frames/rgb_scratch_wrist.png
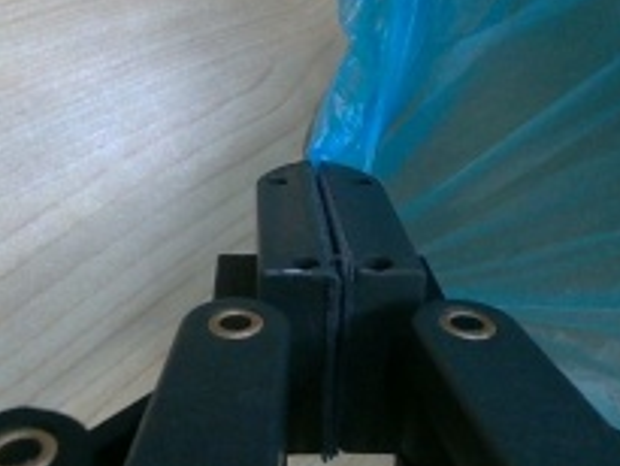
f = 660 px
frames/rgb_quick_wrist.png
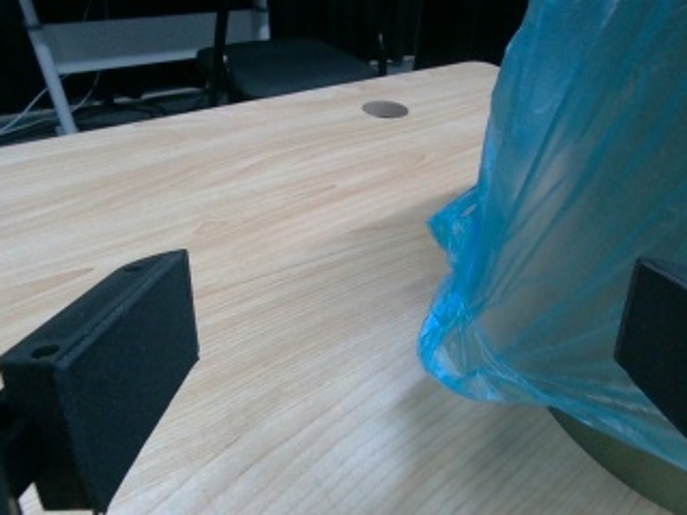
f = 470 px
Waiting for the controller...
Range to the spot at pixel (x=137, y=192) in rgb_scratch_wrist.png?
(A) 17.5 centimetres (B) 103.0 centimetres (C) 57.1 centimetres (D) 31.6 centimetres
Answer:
(A) 17.5 centimetres
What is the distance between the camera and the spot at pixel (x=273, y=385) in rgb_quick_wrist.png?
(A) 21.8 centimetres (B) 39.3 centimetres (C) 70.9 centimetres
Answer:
(A) 21.8 centimetres
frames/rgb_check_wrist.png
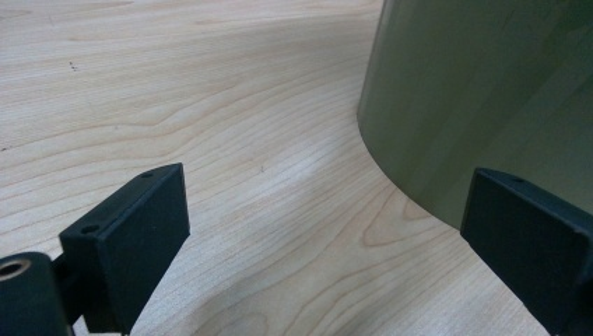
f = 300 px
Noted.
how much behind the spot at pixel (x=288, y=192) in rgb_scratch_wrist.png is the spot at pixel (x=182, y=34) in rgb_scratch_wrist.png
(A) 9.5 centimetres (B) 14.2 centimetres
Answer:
(A) 9.5 centimetres
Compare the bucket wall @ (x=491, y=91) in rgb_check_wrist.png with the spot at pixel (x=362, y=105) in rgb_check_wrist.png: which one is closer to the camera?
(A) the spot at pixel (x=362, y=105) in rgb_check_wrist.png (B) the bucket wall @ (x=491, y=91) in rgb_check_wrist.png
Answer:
(B) the bucket wall @ (x=491, y=91) in rgb_check_wrist.png
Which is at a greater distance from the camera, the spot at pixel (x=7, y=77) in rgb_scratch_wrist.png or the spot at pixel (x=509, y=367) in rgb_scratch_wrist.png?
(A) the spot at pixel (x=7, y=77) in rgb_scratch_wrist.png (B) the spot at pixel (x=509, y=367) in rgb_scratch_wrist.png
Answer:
(A) the spot at pixel (x=7, y=77) in rgb_scratch_wrist.png
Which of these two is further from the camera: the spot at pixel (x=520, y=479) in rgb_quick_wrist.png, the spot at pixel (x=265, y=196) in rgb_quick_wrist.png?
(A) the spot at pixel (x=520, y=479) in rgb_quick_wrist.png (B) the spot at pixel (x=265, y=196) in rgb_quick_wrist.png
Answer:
(B) the spot at pixel (x=265, y=196) in rgb_quick_wrist.png
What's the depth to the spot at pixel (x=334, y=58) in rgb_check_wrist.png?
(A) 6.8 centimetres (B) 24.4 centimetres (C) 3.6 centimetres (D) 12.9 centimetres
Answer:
(B) 24.4 centimetres
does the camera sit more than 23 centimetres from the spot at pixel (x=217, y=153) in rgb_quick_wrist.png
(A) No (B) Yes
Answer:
(B) Yes
